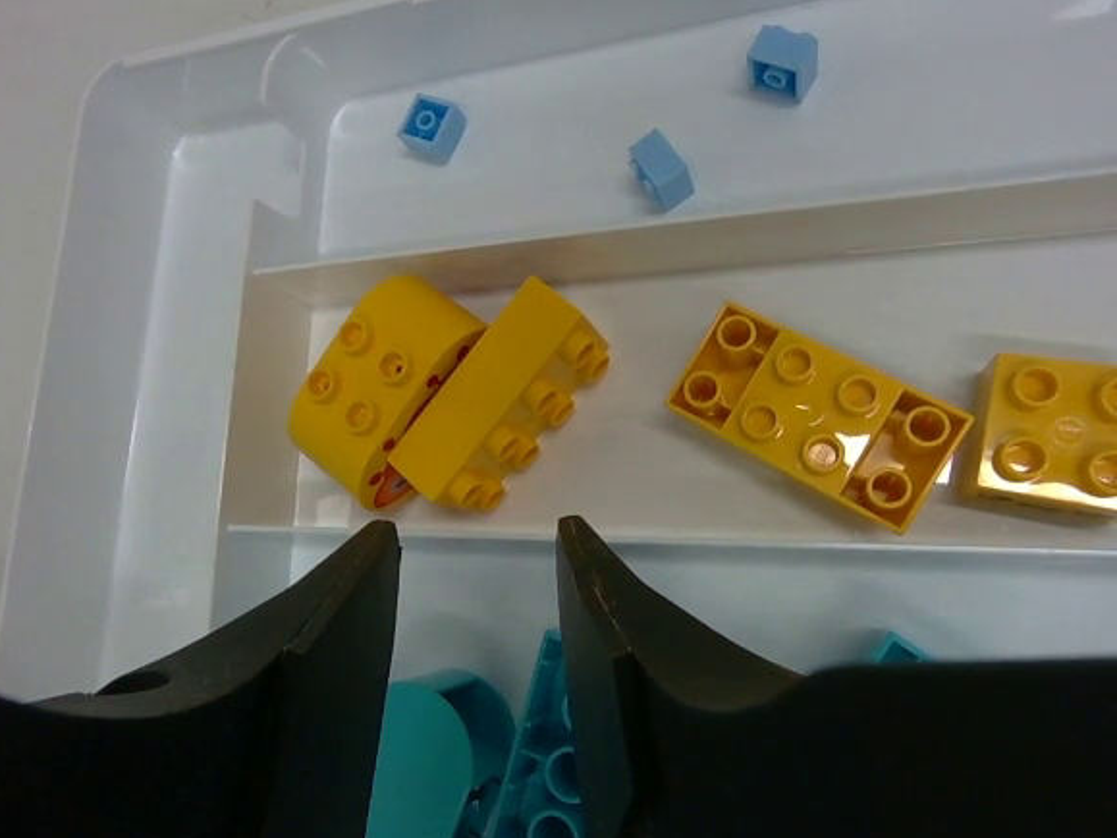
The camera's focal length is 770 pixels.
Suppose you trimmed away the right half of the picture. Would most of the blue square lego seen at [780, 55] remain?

No.

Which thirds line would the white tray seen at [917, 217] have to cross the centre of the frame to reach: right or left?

Left.

